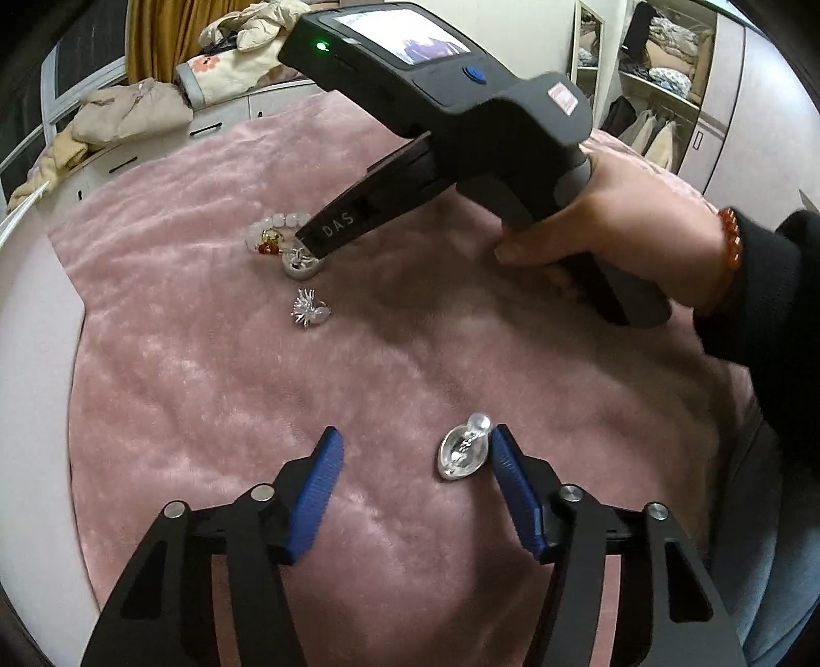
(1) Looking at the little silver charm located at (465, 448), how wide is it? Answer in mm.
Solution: 18 millimeters
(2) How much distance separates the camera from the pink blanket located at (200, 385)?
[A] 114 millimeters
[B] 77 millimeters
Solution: A
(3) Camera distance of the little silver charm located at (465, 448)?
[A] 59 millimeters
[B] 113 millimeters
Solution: B
